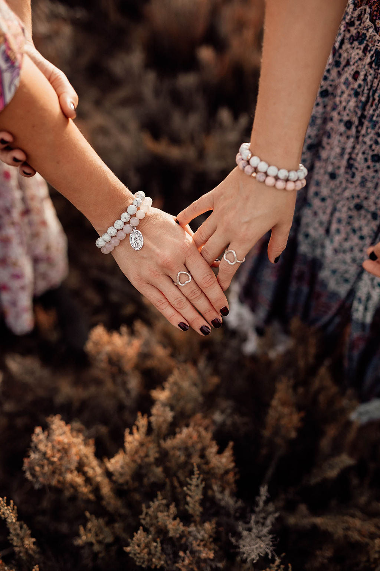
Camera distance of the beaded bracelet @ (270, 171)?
By my estimate, the beaded bracelet @ (270, 171) is 384 mm from the camera.
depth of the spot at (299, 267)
The depth of the spot at (299, 267) is 572 mm.
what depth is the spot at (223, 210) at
The camera sees the spot at (223, 210) at a depth of 416 mm.
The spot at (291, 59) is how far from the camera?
The camera is separated from the spot at (291, 59) by 352 mm.
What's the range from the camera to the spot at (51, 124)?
The spot at (51, 124) has a depth from the camera of 367 mm.
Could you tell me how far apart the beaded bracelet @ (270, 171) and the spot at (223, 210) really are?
The Euclidean distance from the beaded bracelet @ (270, 171) to the spot at (223, 210) measures 59 mm.
